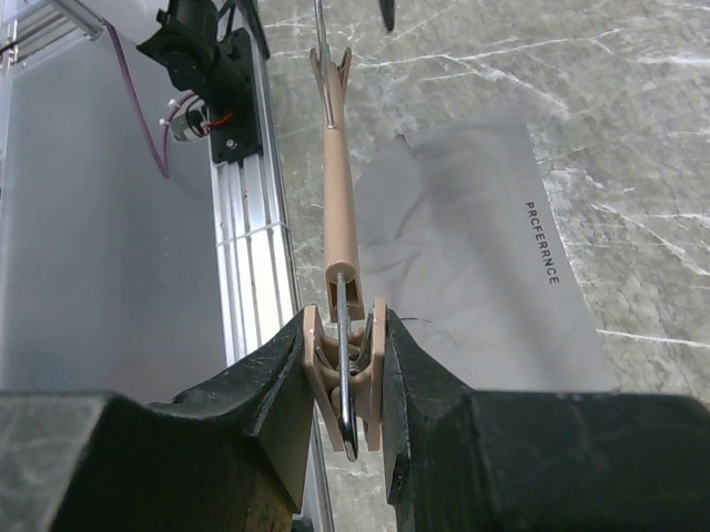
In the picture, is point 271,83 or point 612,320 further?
point 271,83

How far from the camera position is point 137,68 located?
2.193ft

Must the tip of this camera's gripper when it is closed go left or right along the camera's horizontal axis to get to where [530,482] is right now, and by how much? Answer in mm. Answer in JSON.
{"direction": "right", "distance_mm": 17}

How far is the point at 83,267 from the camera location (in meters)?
0.60

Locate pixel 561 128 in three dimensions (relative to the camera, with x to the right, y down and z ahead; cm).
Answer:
(19.1, -13.1, 41.8)

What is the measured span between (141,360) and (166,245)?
0.14 meters

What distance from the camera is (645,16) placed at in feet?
1.37

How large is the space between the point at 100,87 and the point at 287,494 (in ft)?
2.62

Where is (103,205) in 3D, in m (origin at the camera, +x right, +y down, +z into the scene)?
(-0.369, -0.083, 0.614)

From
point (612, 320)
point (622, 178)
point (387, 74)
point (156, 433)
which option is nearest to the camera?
point (156, 433)

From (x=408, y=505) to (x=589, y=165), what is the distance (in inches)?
16.11

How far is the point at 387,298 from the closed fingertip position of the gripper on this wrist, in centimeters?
28.5

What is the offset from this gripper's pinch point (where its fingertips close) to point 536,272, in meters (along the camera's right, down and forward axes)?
(0.161, -0.011, 0.244)

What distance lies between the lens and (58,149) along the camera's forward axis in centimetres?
68.9

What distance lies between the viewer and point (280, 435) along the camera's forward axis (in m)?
0.08

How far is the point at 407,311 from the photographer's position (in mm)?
423

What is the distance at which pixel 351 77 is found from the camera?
52.2 centimetres

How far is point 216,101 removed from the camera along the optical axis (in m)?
0.54

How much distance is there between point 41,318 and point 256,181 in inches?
14.62

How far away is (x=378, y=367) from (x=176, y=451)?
8.1 centimetres

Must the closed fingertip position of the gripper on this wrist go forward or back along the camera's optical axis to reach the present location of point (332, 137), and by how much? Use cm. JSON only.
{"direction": "forward", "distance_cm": 4.6}

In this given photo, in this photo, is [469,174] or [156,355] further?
[156,355]

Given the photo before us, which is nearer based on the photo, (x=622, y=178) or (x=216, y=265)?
(x=622, y=178)

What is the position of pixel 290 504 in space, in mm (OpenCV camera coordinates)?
(-16, 53, 95)

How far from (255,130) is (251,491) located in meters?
0.53

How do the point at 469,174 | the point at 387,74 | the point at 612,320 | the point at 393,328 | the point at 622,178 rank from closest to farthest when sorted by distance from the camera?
the point at 393,328
the point at 612,320
the point at 622,178
the point at 469,174
the point at 387,74

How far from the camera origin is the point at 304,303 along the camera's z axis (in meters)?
0.47
